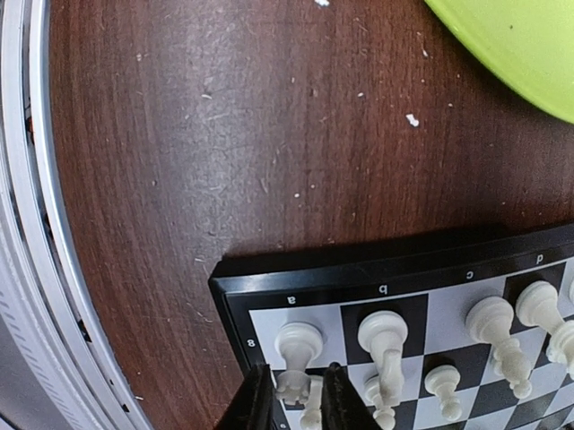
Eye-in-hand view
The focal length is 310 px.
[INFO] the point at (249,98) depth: 9.7 cm
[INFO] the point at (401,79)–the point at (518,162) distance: 5.6 cm
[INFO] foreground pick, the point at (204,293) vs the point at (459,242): The point at (459,242)
